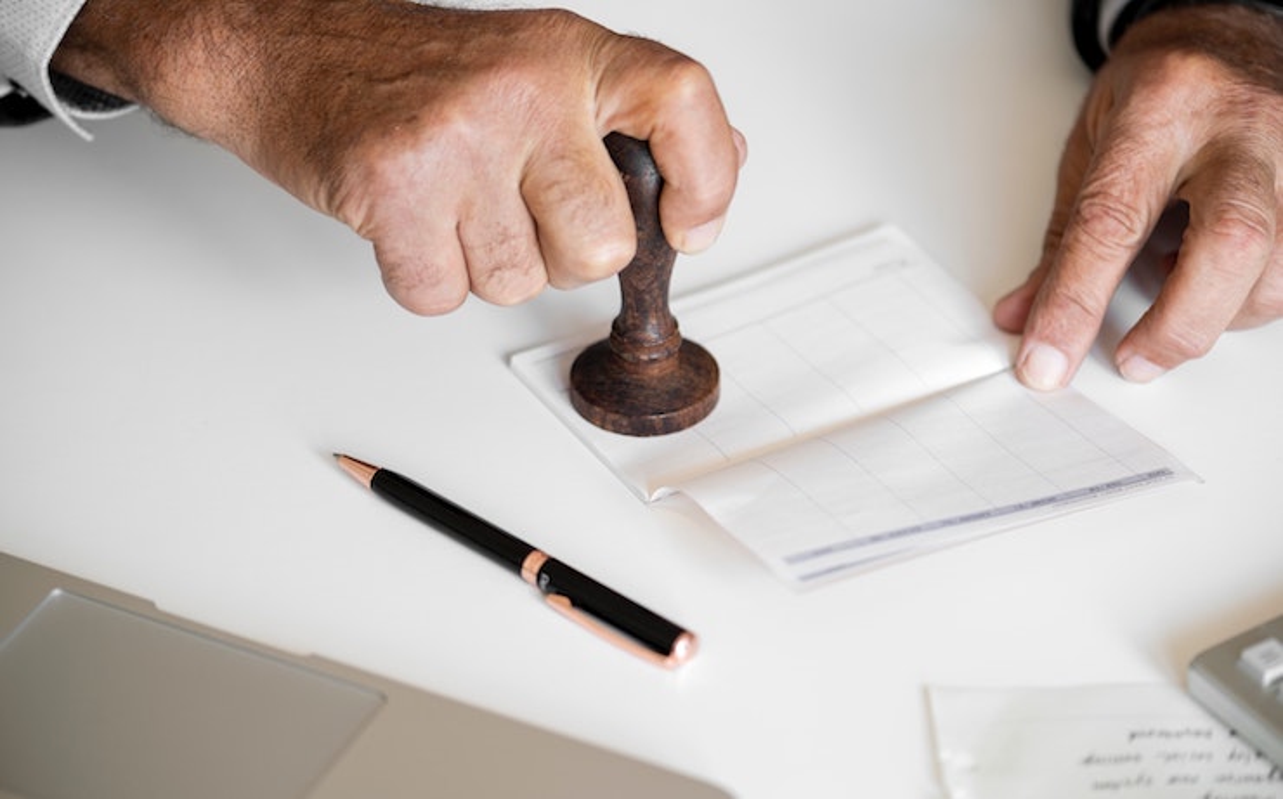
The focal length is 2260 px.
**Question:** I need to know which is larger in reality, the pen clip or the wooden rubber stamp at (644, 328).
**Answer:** The wooden rubber stamp.

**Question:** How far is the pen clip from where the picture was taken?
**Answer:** Around 612 mm.

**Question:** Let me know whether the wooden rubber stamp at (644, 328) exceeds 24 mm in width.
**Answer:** Yes.

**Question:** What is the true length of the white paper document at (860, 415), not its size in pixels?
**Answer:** Around 205 mm.

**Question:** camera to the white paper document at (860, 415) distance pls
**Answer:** Around 693 mm.

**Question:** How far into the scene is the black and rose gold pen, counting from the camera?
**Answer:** Around 627 mm.

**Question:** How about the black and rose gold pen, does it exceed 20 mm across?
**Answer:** No.

